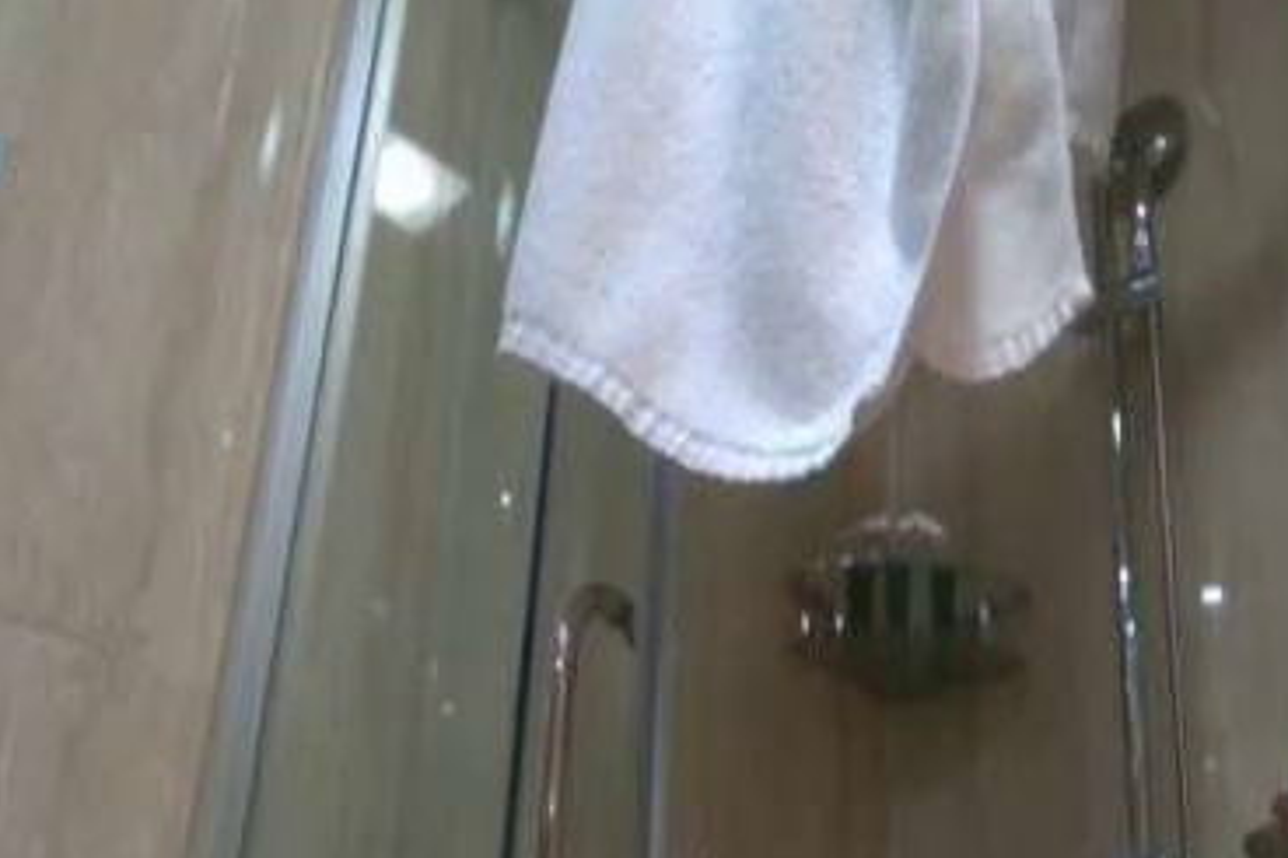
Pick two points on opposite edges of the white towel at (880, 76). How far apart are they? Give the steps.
Real size ≈ 31.4 cm
Edge pixels: (568, 37), (1109, 106)
Size in pixels = sqrt((1109 - 568)^2 + (106 - 37)^2) = 545 px
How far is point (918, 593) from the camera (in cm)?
152.6
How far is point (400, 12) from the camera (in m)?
1.121
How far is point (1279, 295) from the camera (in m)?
1.337
